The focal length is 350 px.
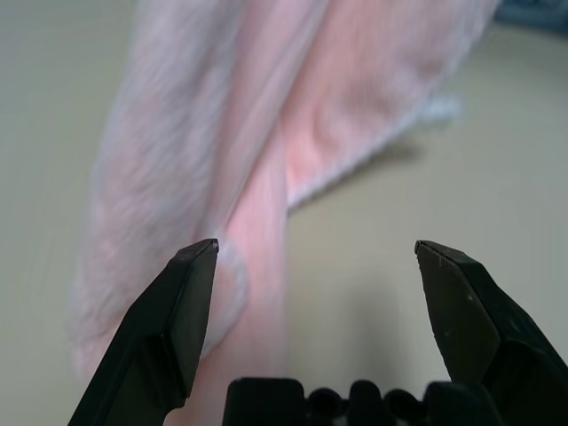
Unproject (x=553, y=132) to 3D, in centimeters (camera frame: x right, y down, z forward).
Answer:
(20.2, -6.3, 26.1)

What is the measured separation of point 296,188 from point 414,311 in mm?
102

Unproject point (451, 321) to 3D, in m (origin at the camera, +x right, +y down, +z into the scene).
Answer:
(0.045, 0.028, 0.094)

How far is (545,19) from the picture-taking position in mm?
325

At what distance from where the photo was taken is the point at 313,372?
6.34 inches

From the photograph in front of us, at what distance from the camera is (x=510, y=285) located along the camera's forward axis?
0.589ft

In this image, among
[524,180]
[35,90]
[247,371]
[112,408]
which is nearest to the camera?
[112,408]

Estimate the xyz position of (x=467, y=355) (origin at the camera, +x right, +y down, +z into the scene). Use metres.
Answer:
(0.044, 0.034, 0.085)

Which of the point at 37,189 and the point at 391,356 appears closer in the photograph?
the point at 391,356

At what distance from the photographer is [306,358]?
0.165 metres

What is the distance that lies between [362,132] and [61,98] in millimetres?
271

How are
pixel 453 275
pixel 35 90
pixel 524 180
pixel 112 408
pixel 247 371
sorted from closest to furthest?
pixel 112 408 → pixel 453 275 → pixel 247 371 → pixel 524 180 → pixel 35 90

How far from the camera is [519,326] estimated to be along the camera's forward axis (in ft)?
0.246

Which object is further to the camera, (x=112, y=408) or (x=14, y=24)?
(x=14, y=24)

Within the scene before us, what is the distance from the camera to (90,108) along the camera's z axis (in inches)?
11.97

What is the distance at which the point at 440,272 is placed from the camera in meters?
0.103

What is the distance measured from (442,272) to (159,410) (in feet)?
0.270

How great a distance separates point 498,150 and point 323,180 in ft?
0.430

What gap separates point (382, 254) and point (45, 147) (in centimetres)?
26.5

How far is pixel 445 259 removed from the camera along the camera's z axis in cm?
10.2

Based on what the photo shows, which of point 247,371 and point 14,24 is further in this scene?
point 14,24

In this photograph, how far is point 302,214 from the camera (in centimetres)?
22.1

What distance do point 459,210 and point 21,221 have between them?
0.280m
